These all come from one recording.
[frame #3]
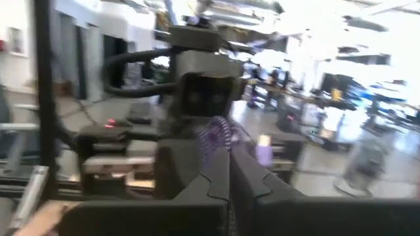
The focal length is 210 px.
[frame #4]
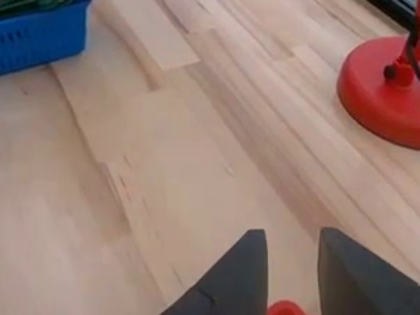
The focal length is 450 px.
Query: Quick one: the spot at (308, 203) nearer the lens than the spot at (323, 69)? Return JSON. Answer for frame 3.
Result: {"result": true}
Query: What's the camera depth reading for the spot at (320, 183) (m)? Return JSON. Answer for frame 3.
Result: {"result_m": 2.89}
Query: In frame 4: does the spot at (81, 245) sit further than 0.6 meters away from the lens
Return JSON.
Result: {"result": false}
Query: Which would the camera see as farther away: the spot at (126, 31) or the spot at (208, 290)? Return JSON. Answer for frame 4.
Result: {"result": "spot at (126, 31)"}
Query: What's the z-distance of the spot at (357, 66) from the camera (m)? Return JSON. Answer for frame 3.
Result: {"result_m": 4.64}
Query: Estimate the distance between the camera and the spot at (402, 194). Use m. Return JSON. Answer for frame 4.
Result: {"result_m": 0.35}
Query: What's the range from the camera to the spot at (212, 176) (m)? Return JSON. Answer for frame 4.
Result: {"result_m": 0.36}
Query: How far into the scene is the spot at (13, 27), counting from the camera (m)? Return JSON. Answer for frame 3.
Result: {"result_m": 4.26}
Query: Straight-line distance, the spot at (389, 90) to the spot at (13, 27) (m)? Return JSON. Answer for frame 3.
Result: {"result_m": 7.86}
